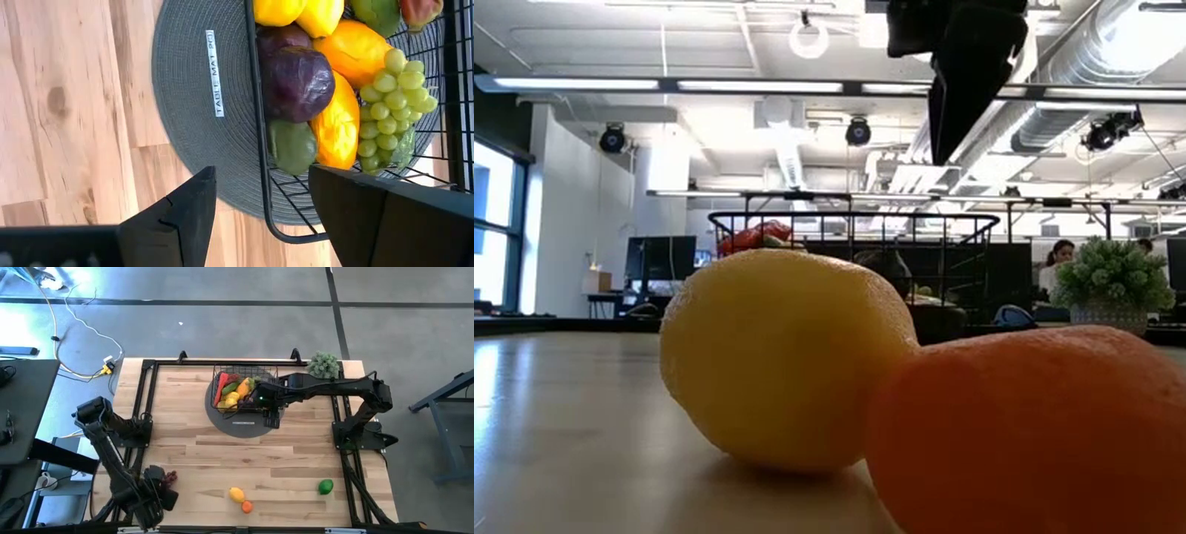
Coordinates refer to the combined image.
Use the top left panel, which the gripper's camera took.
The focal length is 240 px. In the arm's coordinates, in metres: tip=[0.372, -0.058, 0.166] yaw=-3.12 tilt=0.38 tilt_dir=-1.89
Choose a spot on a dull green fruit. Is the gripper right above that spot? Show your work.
Dull green fruit: at (292, 145)
Going straight down, the gripper lands at: (230, 149)
Error right in the image ≈ 0.058 m
Error up in the image ≈ 0.008 m
Image right, in the arm's axes = (cos(yaw), sin(yaw)) = (cos(-3.12), sin(-3.12)) = (-1.000, -0.022)
Image up, in the arm's axes = (-sin(yaw), cos(yaw)) = (0.022, -1.000)
Move = error right * image right + error up * image up = 0.058 * (-1.000, -0.022) + 0.008 * (0.022, -1.000) = (-0.058, -0.009) m
Target = tip + move = (0.372, -0.058) + (-0.058, -0.009) = (0.314, -0.067) m
Distance to move = sqrt((-0.058)^2 + (-0.009)^2) = 0.059 m
Lined up (within 0.02 m)? 0.059 >= 0.02, so no
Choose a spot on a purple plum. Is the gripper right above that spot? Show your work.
Purple plum: at (301, 82)
Going straight down, the gripper lands at: (230, 149)
Error right in the image ≈ 0.046 m
Error up in the image ≈ 0.060 m
Image right, in the arm's axes = (cos(yaw), sin(yaw)) = (cos(-3.12), sin(-3.12)) = (-1.000, -0.022)
Image up, in the arm's axes = (-sin(yaw), cos(yaw)) = (0.022, -1.000)
Move = error right * image right + error up * image up = 0.046 * (-1.000, -0.022) + 0.060 * (0.022, -1.000) = (-0.045, -0.061) m
Target = tip + move = (0.372, -0.058) + (-0.045, -0.061) = (0.327, -0.119) m
Distance to move = sqrt((-0.045)^2 + (-0.061)^2) = 0.076 m
Lined up (within 0.02 m)? 0.076 >= 0.02, so no
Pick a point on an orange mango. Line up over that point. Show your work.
Orange mango: at (359, 51)
Going straight down, the gripper lands at: (230, 149)
Error right in the image ≈ 0.125 m
Error up in the image ≈ 0.102 m
Image right, in the arm's axes = (cos(yaw), sin(yaw)) = (cos(-3.12), sin(-3.12)) = (-1.000, -0.022)
Image up, in the arm's axes = (-sin(yaw), cos(yaw)) = (0.022, -1.000)
Move = error right * image right + error up * image up = 0.125 * (-1.000, -0.022) + 0.102 * (0.022, -1.000) = (-0.123, -0.105) m
Target = tip + move = (0.372, -0.058) + (-0.123, -0.105) = (0.249, -0.163) m
Distance to move = sqrt((-0.123)^2 + (-0.105)^2) = 0.162 m
Lined up to begin with (within 0.02 m)? 0.162 >= 0.02, so no
